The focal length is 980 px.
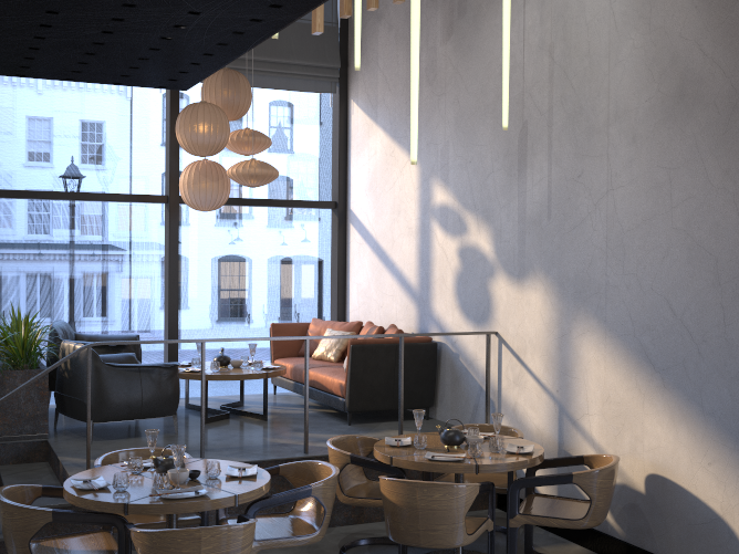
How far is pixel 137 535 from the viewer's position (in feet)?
14.6

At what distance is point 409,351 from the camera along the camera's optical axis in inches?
333

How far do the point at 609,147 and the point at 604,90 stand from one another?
0.39 metres

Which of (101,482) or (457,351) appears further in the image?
(457,351)

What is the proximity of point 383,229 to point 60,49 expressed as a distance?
26.8ft

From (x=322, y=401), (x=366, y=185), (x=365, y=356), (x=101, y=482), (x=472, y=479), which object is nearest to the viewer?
(x=101, y=482)

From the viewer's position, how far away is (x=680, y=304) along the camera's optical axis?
5.84 meters

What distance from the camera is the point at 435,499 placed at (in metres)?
5.31

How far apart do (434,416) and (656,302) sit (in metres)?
3.16

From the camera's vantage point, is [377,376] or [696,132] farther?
[377,376]

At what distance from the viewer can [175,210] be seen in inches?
388

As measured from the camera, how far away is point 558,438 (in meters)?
7.00

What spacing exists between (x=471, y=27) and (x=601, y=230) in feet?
8.15

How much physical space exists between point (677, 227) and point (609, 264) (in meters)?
0.70

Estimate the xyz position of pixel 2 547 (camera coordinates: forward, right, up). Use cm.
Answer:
(626, -231, -171)

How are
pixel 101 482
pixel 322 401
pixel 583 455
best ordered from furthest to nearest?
pixel 322 401
pixel 583 455
pixel 101 482

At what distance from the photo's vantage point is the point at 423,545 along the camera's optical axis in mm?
5395

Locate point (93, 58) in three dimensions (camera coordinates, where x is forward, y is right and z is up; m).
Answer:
(1.67, -0.47, 0.37)

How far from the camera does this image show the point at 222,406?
9043 mm

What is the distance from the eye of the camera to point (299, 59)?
10.3m

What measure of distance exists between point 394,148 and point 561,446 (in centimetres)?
372

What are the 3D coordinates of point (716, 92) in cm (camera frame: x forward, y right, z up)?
(557, 199, 106)
